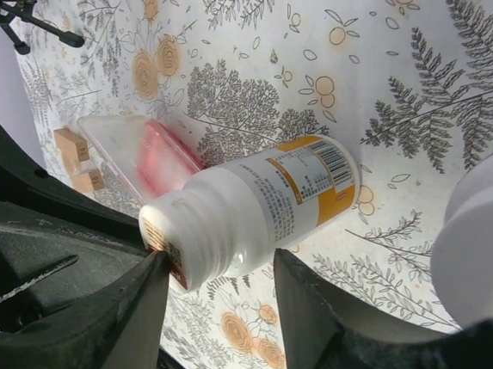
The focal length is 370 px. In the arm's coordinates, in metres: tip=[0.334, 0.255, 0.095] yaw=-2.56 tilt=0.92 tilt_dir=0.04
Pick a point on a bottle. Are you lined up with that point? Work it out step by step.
Bottle: pixel (250, 206)
Where the gripper would land if it went straight down: (220, 256)
Error right in the picture ≈ 0.000 m
Error up in the picture ≈ 0.018 m
Picture right, in the arm's axes = (cos(yaw), sin(yaw)) = (cos(-2.56), sin(-2.56)) = (-0.836, -0.549)
Picture up, in the arm's axes = (-sin(yaw), cos(yaw)) = (0.549, -0.836)
Move = error right × picture right + error up × picture up = 0.000 × (-0.836, -0.549) + 0.018 × (0.549, -0.836) = (0.010, -0.015) m
Target = tip + move = (0.334, 0.255) + (0.010, -0.015) = (0.344, 0.240) m
Length of the move = √(0.010² + (-0.015)²) = 0.018 m
Lined up (within 0.02 m)? 0.018 < 0.02, so yes
